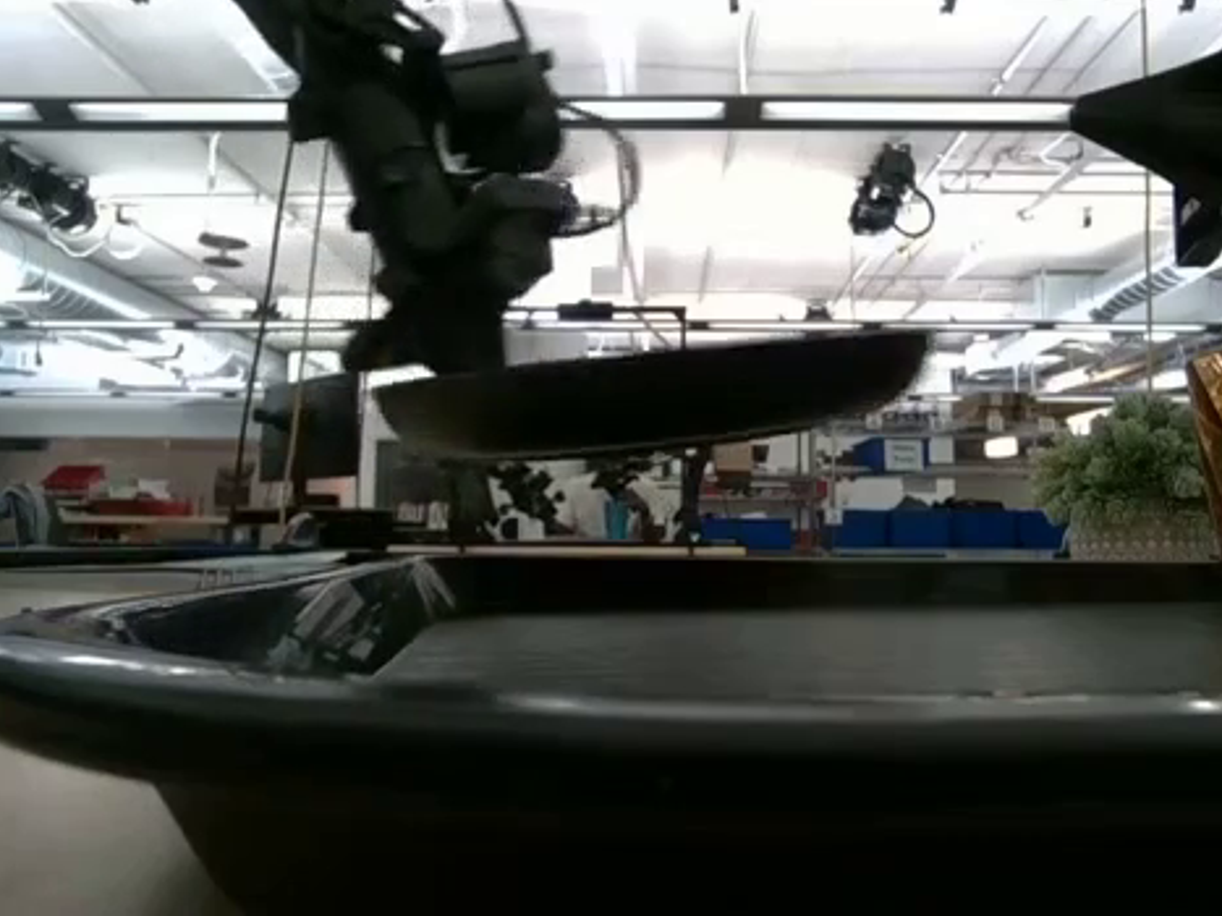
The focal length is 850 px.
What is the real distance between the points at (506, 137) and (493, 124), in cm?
1.2
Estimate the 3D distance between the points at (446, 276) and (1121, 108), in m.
0.35
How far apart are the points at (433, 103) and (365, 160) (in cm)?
6.7
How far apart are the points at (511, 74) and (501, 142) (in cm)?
3.9
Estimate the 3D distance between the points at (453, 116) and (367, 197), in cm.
7.5
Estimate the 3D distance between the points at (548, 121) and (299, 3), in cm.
14.6
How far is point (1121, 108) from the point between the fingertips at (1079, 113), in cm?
1.9
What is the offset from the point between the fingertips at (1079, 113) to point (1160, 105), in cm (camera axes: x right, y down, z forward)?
2.4, 0.5, -2.2
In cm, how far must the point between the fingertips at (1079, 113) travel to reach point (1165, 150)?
4.2
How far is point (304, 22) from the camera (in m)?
0.46
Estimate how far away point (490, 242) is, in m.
0.45
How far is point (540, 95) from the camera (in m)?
0.51
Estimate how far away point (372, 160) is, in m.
0.47
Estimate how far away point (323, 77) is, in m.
0.50
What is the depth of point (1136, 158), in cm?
40.0
